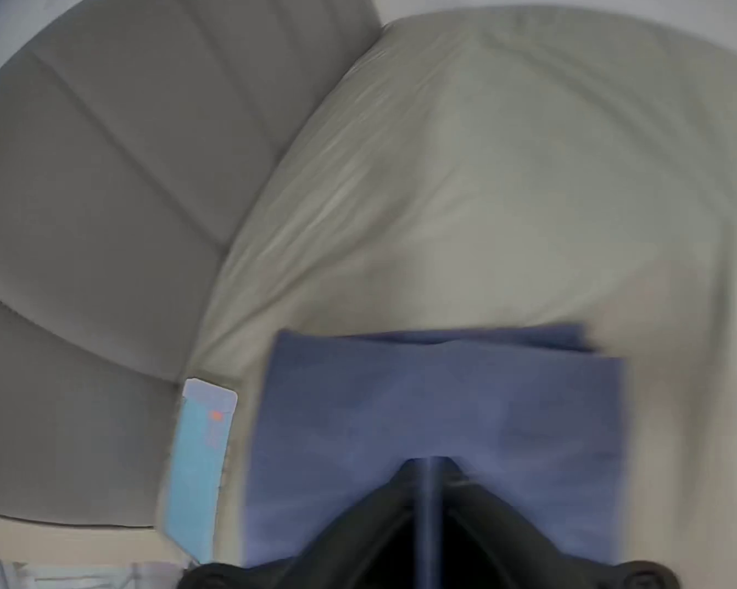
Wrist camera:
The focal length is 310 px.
point (228,427) camera range = 0.248 metres.
point (336,427) depth estimate = 0.185 metres.
point (498,117) camera distance = 0.309 metres.
distance camera to point (541,571) = 0.038 metres.
3D dist point (336,427) to point (228,427) = 0.128 metres.
